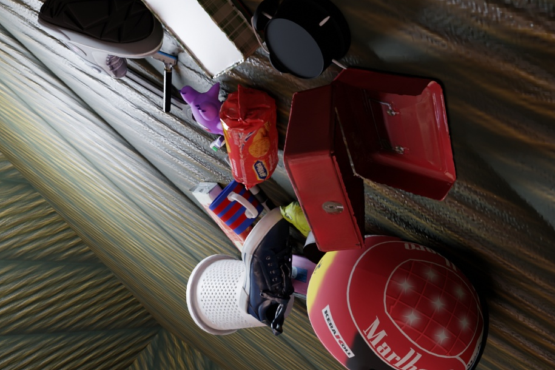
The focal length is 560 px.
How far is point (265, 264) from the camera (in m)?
0.983
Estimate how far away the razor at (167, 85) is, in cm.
90.8
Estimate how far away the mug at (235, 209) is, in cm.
102.8
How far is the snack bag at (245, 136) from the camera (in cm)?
80.9
